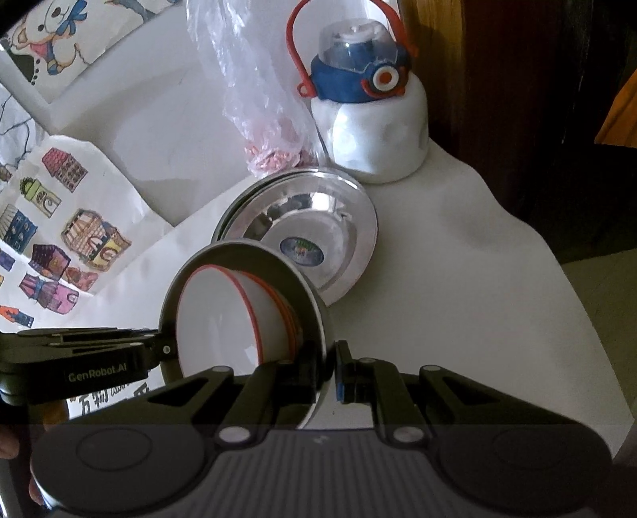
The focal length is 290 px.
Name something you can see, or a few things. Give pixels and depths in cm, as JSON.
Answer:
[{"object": "white bottle", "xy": [374, 131], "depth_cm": 23.4}]

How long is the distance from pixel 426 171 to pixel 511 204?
0.304 meters

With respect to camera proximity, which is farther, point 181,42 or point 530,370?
point 181,42

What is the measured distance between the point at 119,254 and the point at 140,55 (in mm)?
267

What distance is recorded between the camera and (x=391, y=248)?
0.262m

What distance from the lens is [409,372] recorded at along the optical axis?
21.1cm

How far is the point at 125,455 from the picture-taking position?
39 mm

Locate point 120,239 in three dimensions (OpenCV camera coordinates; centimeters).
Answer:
(-26.6, -3.0, 33.3)

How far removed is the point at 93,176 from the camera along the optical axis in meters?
0.260

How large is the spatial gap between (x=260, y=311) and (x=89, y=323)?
0.410m

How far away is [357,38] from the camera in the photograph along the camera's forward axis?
0.593ft

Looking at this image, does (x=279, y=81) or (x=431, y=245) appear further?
(x=431, y=245)

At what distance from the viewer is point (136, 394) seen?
270 mm

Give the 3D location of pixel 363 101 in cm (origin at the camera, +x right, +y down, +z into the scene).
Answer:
(3.6, -13.0, 21.6)

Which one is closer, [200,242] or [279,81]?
[279,81]

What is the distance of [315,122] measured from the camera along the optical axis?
24.8cm

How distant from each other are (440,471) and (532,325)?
219 millimetres

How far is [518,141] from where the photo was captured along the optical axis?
0.330 meters
